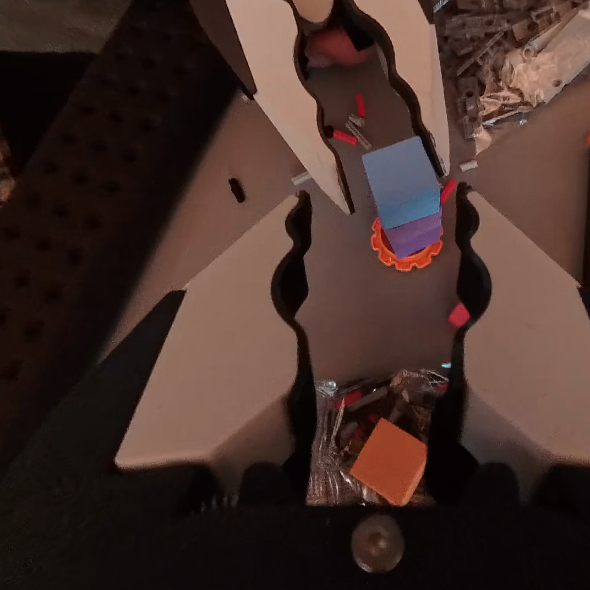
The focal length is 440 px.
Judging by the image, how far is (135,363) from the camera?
0.277 feet

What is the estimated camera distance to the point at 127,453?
0.07m

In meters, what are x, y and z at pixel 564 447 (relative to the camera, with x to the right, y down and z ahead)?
(0.039, 0.022, 0.060)

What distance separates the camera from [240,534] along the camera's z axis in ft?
0.18

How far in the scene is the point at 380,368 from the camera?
0.24 meters

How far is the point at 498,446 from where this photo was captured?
0.07m

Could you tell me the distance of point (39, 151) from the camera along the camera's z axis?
0.30 m

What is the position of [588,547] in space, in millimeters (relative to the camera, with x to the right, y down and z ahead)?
(33, 28, 47)

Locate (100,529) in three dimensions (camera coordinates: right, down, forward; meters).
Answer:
(-0.022, 0.027, 0.064)

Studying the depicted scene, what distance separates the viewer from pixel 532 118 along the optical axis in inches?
9.31

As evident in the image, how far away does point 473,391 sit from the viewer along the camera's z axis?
0.07 m

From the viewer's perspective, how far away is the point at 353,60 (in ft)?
0.74
